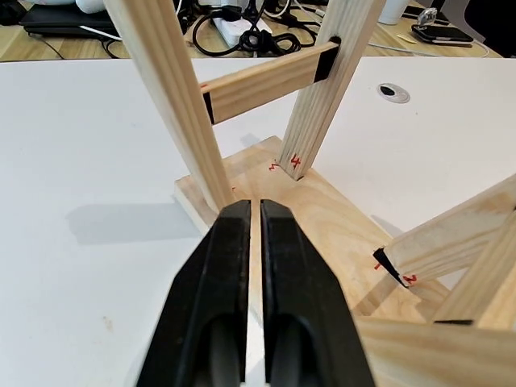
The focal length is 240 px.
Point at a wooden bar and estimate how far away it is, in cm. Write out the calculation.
Pixel: (231, 94)
Edge pixels: (267, 62), (280, 96)
Size in pixels = √((280 − 267)² + (96 − 62)²) = 36 px
Real size ≈ 2.1 cm
Distance = focal length × real size ÷ size in pixels = 240 × 2.1 ÷ 36 = 14.0 cm
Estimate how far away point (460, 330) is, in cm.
7.7
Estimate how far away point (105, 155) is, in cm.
28.1
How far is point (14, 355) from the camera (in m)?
0.168
